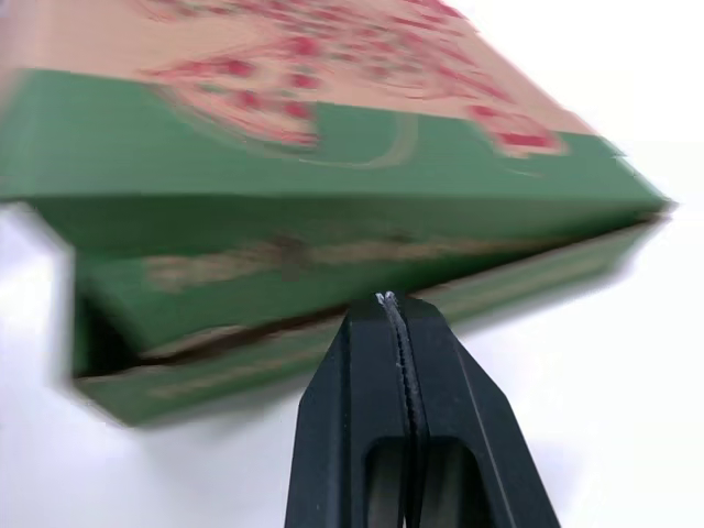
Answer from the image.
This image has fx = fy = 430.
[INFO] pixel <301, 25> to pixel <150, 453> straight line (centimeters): 16
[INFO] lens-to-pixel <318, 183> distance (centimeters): 9
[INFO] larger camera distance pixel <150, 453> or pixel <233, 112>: pixel <150, 453>
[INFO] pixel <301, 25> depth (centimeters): 16
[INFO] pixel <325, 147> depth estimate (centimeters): 11
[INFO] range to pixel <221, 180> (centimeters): 9
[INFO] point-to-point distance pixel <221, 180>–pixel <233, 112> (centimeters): 3
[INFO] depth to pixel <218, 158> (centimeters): 9
